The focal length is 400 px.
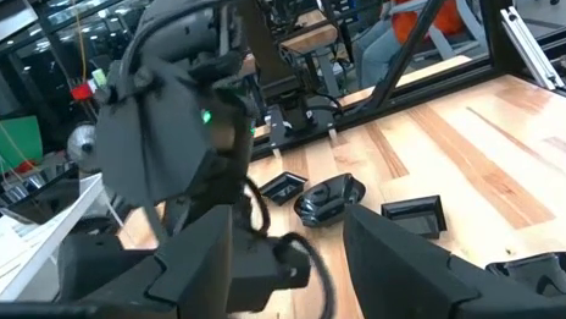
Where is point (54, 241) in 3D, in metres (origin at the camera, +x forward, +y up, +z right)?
(0.360, -0.078, -0.218)

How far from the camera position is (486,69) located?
685mm

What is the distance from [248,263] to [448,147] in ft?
1.282

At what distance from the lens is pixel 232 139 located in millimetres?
252

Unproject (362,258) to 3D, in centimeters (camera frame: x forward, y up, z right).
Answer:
(9.4, -2.3, 1.8)

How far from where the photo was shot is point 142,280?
0.208 feet

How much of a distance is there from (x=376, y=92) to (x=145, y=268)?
26.71 inches

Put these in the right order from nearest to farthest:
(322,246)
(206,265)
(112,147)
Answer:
1. (206,265)
2. (112,147)
3. (322,246)

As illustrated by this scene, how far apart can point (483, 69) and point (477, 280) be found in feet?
2.340

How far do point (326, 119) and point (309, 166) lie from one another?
0.398 ft

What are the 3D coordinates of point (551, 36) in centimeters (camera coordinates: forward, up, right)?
(68.3, 20.5, 44.5)

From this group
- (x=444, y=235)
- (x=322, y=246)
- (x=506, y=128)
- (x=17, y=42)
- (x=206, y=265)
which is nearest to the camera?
(x=206, y=265)

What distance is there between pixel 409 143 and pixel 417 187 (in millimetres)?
122

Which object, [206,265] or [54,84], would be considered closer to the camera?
[206,265]

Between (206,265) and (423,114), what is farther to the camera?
(423,114)

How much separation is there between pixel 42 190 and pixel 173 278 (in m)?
0.426

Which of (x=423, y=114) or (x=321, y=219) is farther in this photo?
(x=423, y=114)

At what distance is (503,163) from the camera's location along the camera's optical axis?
1.547 ft

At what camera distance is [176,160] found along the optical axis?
0.216 metres

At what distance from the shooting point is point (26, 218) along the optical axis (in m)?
0.407

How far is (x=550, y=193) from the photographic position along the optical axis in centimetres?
40.1

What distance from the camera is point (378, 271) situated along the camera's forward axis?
0.281ft

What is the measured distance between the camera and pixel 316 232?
0.480 m
